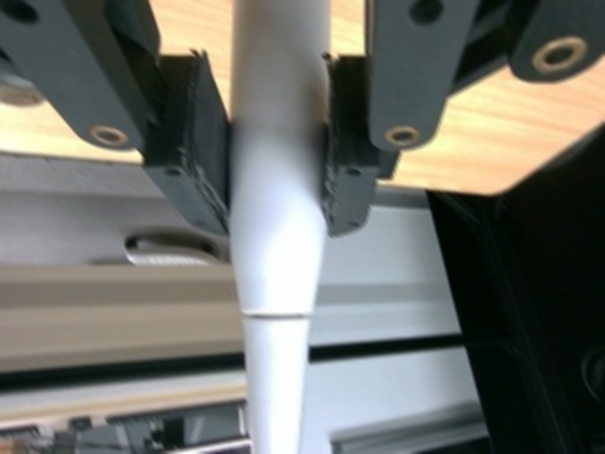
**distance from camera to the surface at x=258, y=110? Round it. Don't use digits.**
nine centimetres

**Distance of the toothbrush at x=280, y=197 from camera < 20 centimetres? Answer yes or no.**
yes

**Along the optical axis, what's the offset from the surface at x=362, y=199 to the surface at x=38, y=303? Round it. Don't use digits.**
one hundred four centimetres

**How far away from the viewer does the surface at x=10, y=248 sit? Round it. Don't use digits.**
one hundred sixty-five centimetres

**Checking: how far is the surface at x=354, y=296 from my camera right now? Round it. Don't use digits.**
one hundred forty-four centimetres

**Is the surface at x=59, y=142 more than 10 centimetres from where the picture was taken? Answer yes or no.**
yes

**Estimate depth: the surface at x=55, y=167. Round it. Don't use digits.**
one hundred twenty-four centimetres

